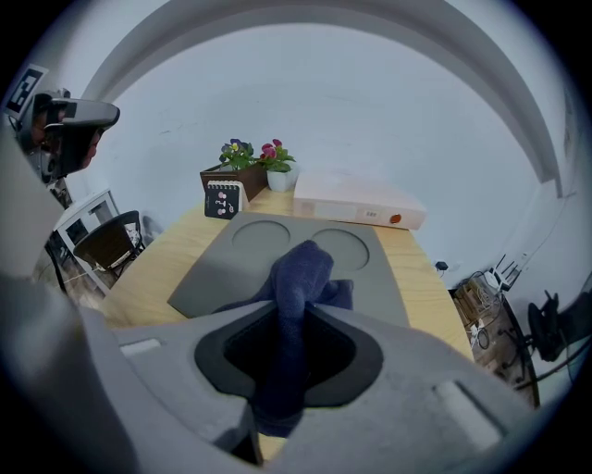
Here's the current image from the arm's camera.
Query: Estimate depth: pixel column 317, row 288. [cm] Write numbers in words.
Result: ten centimetres
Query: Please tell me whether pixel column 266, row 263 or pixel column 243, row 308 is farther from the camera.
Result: pixel column 266, row 263
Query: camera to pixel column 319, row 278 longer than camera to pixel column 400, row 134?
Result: nope
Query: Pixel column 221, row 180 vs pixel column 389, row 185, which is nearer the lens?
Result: pixel column 221, row 180
